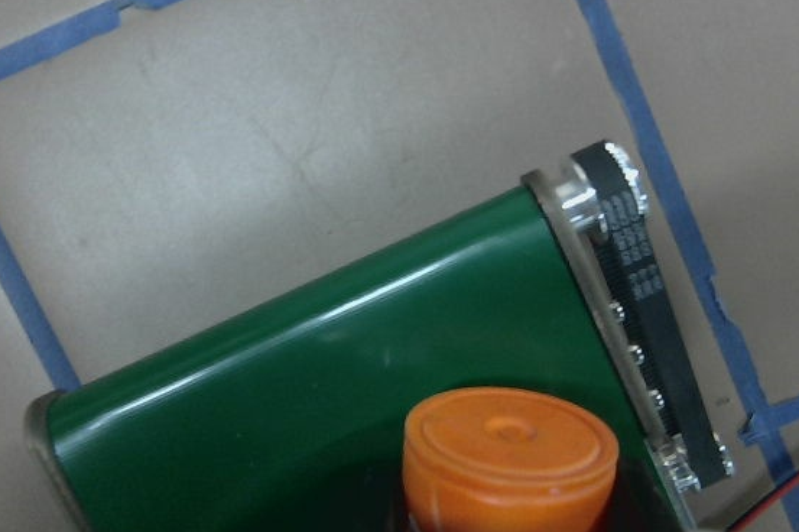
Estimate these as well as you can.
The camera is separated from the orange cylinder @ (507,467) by 12.8 cm.
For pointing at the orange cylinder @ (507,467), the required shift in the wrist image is up.
